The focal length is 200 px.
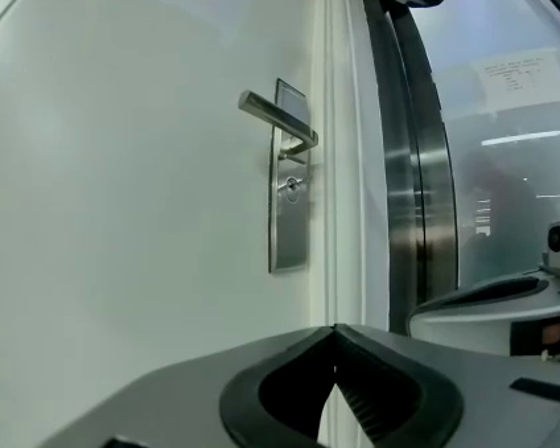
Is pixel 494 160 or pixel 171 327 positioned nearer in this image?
pixel 171 327

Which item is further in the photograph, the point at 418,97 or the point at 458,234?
the point at 418,97

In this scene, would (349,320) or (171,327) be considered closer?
(171,327)

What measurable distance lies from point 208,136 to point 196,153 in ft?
0.094

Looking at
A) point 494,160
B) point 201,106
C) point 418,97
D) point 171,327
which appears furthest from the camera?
point 418,97

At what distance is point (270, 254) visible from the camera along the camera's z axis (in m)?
0.291

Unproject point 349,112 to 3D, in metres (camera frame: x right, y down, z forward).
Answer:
(0.137, -0.239, 0.374)

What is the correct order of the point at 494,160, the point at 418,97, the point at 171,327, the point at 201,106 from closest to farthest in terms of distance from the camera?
the point at 171,327
the point at 201,106
the point at 494,160
the point at 418,97

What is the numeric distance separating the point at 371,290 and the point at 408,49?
3.113ft

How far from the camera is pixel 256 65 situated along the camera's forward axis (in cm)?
29.2

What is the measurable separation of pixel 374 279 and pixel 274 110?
1.338 feet

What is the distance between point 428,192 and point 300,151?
18.44 inches

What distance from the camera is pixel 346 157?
1.185ft

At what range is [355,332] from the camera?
0.286ft

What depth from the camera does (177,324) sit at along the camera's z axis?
0.677 ft

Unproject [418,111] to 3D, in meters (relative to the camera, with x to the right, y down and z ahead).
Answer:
(0.460, -0.407, 0.536)

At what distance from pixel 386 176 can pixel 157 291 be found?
58.4cm

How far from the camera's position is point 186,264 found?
0.222 m

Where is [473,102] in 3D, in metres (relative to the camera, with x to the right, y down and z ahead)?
(0.604, -0.420, 0.400)

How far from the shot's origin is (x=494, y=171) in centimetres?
36.4

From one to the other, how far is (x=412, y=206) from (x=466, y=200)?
0.640ft

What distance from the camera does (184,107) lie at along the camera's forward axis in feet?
0.743

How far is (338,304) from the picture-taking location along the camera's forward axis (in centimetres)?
32.5
